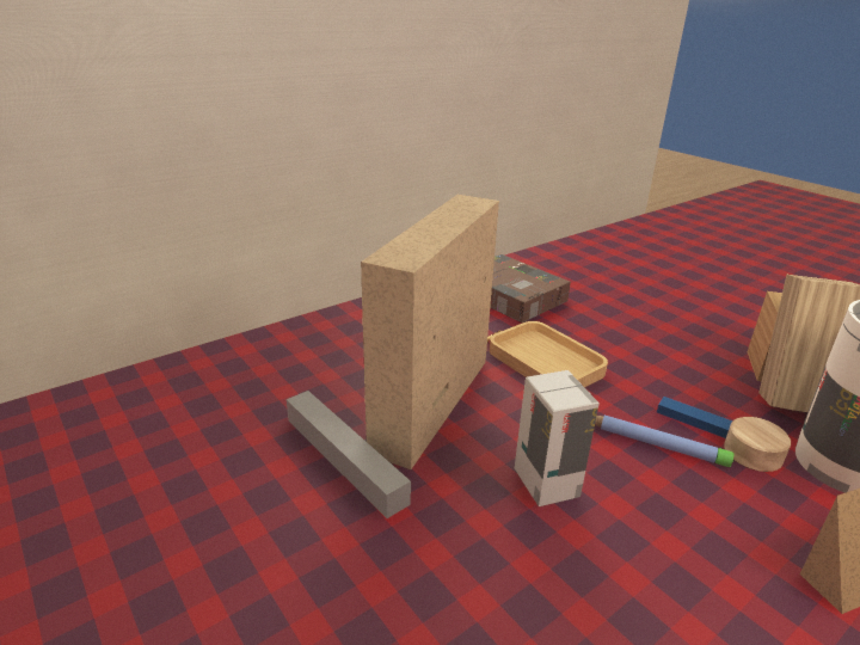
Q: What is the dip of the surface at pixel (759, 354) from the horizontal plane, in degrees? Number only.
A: 90
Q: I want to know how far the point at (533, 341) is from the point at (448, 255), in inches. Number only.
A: 9.9
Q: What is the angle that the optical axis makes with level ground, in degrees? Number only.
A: 29
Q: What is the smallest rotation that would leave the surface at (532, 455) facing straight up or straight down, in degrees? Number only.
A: 90
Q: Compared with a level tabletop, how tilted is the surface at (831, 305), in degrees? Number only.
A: 73
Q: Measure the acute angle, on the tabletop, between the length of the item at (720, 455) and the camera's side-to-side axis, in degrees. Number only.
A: 26
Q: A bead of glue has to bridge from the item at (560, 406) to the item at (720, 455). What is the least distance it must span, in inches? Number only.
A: 2.5
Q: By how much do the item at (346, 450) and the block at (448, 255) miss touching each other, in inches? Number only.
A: 0.3
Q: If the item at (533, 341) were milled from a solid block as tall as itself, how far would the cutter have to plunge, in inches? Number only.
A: 0.4
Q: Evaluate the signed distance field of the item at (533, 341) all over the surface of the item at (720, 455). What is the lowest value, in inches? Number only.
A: 1.7
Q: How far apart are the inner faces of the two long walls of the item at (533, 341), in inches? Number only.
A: 2.8
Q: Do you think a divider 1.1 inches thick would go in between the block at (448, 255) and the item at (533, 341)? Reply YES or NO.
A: NO
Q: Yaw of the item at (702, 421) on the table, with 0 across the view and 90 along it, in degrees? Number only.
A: 36
